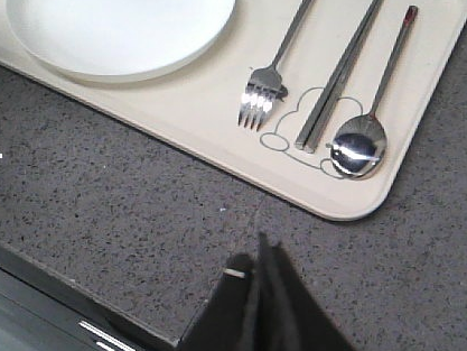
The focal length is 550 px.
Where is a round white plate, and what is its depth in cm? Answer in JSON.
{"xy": [115, 1], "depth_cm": 46.7}
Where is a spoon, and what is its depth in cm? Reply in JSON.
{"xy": [360, 139], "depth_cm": 38.4}
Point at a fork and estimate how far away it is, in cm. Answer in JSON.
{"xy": [265, 88], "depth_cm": 41.3}
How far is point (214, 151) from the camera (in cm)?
38.8
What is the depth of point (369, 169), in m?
0.38
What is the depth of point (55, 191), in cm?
37.0
